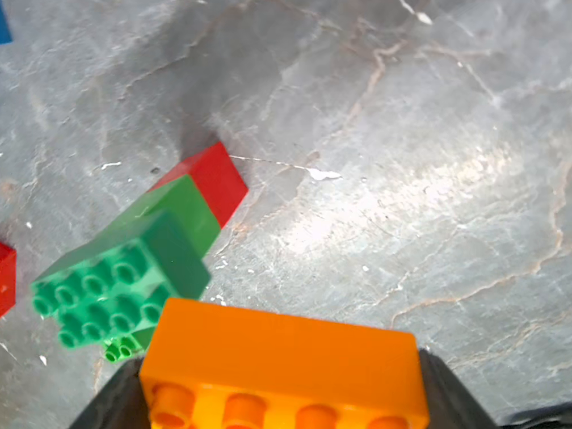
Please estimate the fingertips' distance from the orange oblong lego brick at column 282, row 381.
Approximately 12 mm.

